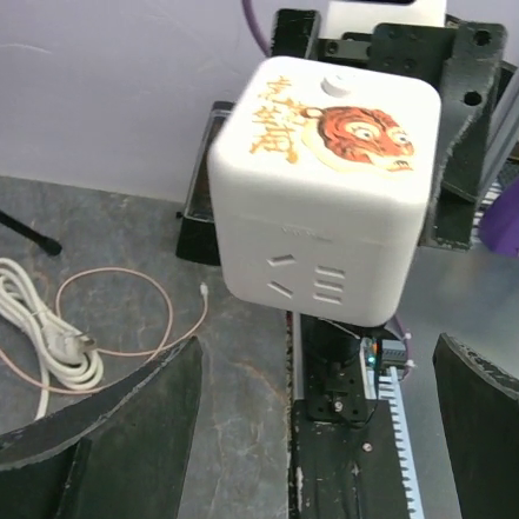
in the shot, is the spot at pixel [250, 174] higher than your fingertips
Yes.
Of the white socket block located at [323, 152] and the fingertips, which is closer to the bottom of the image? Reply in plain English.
The fingertips are closer to the bottom edge than the white socket block located at [323, 152].
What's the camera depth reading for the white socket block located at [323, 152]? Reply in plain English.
I'd estimate 12.6 centimeters.
